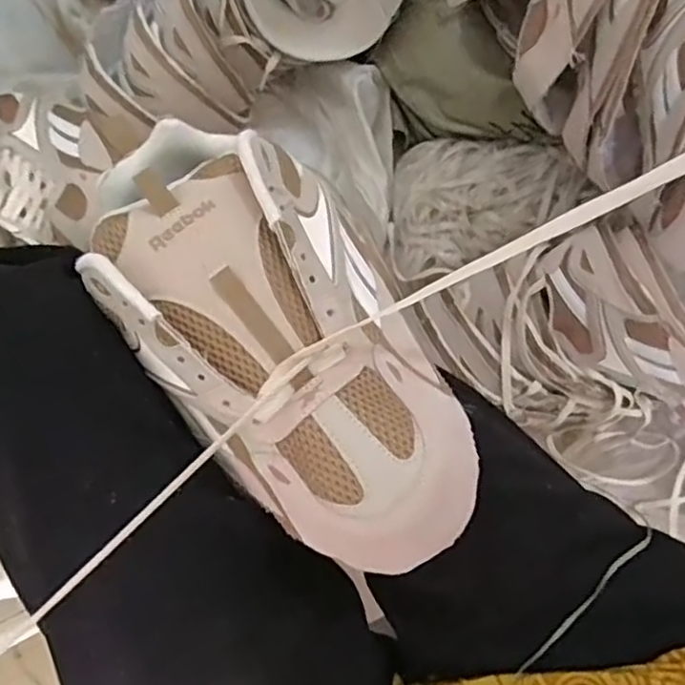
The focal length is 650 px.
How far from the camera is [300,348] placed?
0.30 m

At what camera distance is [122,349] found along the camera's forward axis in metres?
0.32

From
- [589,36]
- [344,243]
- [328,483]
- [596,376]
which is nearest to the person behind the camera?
[328,483]

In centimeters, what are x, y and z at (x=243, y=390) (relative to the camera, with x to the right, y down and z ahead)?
(-4.5, 2.2, 29.3)

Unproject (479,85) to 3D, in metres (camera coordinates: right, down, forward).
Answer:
(0.140, -0.262, 0.663)

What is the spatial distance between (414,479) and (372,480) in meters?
0.02

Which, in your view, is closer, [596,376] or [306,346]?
[306,346]

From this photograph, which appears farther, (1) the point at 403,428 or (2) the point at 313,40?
(2) the point at 313,40

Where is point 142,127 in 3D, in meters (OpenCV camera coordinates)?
(-0.199, -0.215, 0.649)

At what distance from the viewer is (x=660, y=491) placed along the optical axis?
667 mm

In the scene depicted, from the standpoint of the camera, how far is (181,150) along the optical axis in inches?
13.74

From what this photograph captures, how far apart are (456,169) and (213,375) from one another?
0.49 m

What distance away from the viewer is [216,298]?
0.969 feet

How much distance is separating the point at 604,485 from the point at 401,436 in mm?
481

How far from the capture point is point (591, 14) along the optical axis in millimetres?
496

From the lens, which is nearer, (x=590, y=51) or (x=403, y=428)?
(x=403, y=428)

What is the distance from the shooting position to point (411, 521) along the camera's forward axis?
27.4cm

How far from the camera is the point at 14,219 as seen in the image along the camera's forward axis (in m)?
0.62

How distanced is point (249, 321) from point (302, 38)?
0.51 m

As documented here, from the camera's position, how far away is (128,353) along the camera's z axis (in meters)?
0.32

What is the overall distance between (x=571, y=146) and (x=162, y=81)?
1.315ft

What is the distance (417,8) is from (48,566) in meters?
0.63

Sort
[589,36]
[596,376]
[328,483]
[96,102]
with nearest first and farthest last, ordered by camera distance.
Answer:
[328,483], [589,36], [596,376], [96,102]
